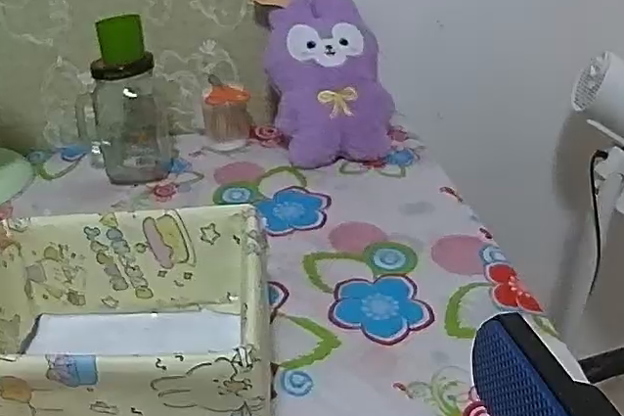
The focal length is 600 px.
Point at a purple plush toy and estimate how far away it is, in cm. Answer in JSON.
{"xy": [322, 55], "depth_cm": 67.7}
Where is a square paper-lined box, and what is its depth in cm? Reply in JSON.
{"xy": [169, 262], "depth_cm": 42.9}
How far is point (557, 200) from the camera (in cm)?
88.6
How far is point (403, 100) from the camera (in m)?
0.81
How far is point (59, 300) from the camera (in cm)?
44.6
